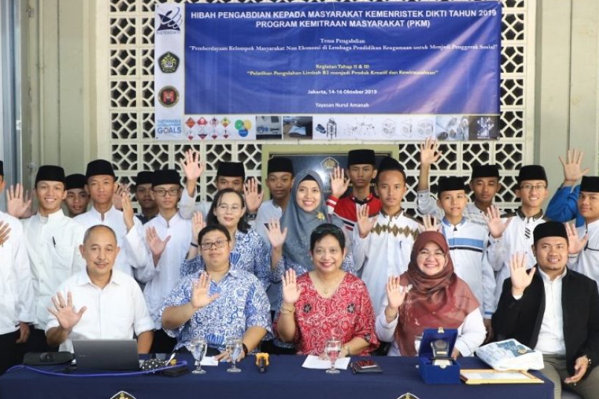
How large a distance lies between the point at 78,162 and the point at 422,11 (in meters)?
2.64

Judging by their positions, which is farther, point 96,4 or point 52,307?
point 96,4

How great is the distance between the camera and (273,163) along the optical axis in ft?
13.5

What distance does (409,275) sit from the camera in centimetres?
340

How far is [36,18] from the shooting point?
17.1 ft

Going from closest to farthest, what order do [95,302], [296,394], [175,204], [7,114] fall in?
[296,394] → [95,302] → [175,204] → [7,114]

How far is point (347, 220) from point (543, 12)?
2.24 meters

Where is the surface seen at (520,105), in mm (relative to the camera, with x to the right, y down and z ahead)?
(1557, -663, 5120)

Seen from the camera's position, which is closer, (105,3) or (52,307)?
(52,307)

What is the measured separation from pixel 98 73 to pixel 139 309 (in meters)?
2.48

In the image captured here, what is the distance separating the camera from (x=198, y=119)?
5.17 metres

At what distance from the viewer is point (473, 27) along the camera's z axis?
5075mm

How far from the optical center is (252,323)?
3297 mm

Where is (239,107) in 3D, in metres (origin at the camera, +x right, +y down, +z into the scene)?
(-0.42, -0.65, 5.14)

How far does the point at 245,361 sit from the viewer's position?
293 cm

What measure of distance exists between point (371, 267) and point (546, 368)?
104cm

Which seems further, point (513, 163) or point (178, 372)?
point (513, 163)

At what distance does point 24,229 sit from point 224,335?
152 cm

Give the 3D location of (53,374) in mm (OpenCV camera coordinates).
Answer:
(-938, 667, 2713)

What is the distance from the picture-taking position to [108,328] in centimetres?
326

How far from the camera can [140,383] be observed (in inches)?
104

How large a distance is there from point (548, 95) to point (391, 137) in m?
1.13

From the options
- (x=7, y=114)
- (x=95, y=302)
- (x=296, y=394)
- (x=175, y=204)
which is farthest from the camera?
(x=7, y=114)
